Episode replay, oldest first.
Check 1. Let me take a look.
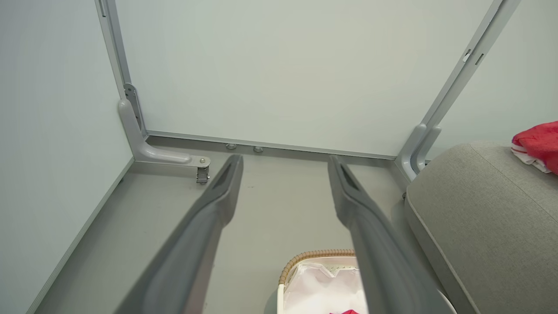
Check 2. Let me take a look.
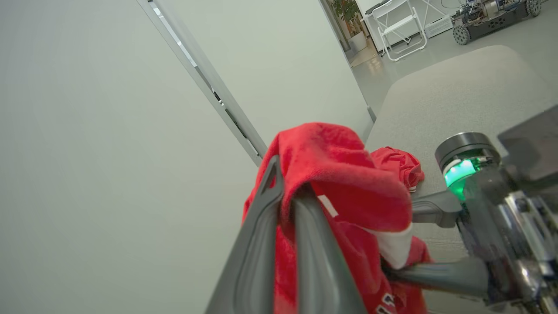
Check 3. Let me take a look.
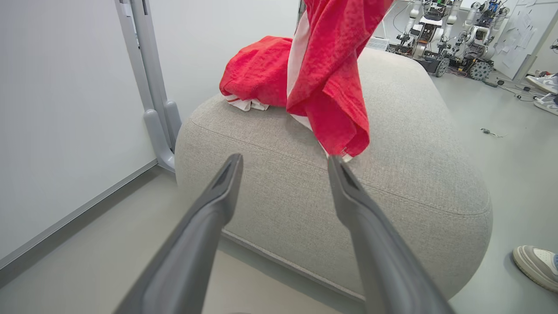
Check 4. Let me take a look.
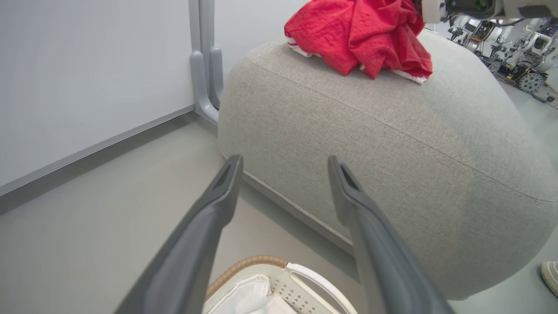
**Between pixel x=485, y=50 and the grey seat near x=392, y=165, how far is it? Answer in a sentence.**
The grey seat near x=392, y=165 and pixel x=485, y=50 sit about 309.7 cm from each other.

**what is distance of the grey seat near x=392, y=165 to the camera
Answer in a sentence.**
In this image, the depth of the grey seat near x=392, y=165 is roughly 28.3 cm.

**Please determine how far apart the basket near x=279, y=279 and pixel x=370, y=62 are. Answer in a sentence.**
From the basket near x=279, y=279 to pixel x=370, y=62 it is 33.6 cm.

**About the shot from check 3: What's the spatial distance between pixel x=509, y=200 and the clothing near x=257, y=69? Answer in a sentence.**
Measured in 3D, the distance from pixel x=509, y=200 to the clothing near x=257, y=69 is 104.8 cm.

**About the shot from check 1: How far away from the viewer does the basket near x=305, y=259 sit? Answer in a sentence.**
In camera coordinates, the basket near x=305, y=259 has a depth of 38.5 cm.

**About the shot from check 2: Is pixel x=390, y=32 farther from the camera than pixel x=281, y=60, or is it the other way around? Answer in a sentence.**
Comparing pixel x=390, y=32 with pixel x=281, y=60, the object at greater depth is pixel x=390, y=32.

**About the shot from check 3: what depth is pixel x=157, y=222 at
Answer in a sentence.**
From the lens, pixel x=157, y=222 is about 54.0 cm away.

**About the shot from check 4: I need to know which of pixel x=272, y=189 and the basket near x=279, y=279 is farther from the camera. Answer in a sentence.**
Of pixel x=272, y=189 and the basket near x=279, y=279, the camera is farther from pixel x=272, y=189.

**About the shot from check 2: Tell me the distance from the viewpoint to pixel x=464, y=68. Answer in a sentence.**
By my estimate, pixel x=464, y=68 is 71.9 cm from the camera.

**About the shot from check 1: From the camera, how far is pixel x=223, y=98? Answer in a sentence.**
The depth at pixel x=223, y=98 is 64.2 cm.

